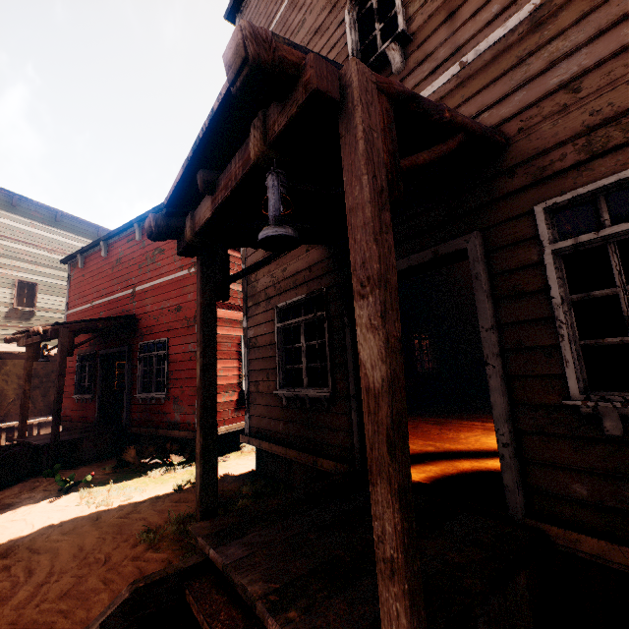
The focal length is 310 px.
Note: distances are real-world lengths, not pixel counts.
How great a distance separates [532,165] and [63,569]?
615cm

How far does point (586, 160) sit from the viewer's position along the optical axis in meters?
2.24

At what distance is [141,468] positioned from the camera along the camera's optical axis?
6.87m

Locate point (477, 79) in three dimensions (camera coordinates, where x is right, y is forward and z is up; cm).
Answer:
(151, 291, 218)

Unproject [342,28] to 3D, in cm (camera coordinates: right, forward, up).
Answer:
(40, 454, 413)

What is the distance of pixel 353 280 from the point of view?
4.61 ft

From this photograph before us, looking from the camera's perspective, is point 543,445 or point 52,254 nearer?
point 543,445

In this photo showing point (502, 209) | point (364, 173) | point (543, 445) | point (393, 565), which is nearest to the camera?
point (393, 565)

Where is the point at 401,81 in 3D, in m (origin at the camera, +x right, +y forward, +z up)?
(1.00, 3.62, 2.69)

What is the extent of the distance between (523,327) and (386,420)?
1914 millimetres

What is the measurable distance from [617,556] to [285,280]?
468 centimetres

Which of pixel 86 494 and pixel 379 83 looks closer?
pixel 379 83

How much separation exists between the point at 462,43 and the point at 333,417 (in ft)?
14.2

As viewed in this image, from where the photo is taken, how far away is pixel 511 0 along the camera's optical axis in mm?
2699

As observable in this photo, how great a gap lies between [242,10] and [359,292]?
986cm

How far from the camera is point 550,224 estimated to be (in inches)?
95.3

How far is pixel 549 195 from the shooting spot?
2402mm

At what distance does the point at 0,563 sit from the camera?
372 centimetres

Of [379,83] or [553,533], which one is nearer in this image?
[379,83]

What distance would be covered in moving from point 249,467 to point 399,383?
6.39 m

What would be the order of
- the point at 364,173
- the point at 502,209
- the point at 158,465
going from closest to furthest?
the point at 364,173 → the point at 502,209 → the point at 158,465

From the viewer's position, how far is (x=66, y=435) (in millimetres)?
8133

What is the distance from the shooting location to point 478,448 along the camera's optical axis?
4.39 m
